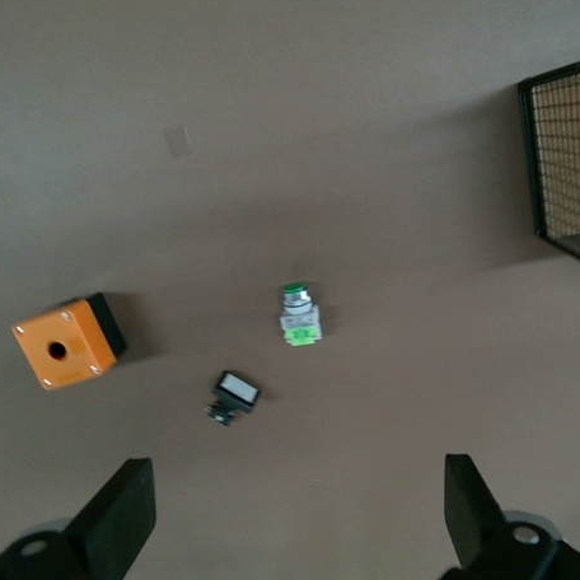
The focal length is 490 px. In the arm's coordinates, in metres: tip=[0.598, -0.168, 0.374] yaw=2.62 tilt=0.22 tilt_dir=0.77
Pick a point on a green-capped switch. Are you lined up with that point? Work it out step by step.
Green-capped switch: at (302, 317)
Where the gripper would land: (345, 233)
Error right in the picture ≈ -0.047 m
Error up in the picture ≈ -0.086 m
Picture right, in the arm's axes = (cos(yaw), sin(yaw)) = (cos(2.62), sin(2.62)) = (-0.867, 0.498)
Picture up, in the arm's axes = (-sin(yaw), cos(yaw)) = (-0.498, -0.867)
Move = error right · picture right + error up · picture up = -0.047 · (-0.867, 0.498) + (-0.086) · (-0.498, -0.867) = (0.084, 0.051) m
Goal = tip + move = (0.598, -0.168) + (0.084, 0.051) = (0.682, -0.117) m
Distance to move = √(0.084² + 0.051²) = 0.098 m
Lined up (within 0.02 m)? 0.098 ≥ 0.02, so no
